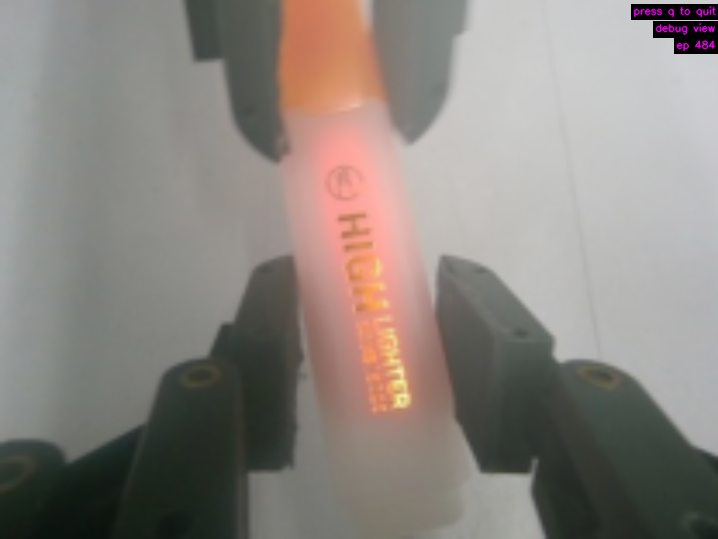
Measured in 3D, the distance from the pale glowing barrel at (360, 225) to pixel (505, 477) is 8.4 centimetres.
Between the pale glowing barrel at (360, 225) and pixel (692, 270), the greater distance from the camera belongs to pixel (692, 270).
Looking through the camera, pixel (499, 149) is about 15.3 centimetres away.
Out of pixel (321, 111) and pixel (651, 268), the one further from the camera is pixel (651, 268).
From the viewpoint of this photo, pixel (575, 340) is 13.9 centimetres away.
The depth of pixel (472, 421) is 8.0 centimetres.
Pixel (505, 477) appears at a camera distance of 12.7 centimetres.
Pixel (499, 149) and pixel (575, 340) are 6.1 centimetres apart.
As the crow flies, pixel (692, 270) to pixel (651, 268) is 1.2 centimetres.
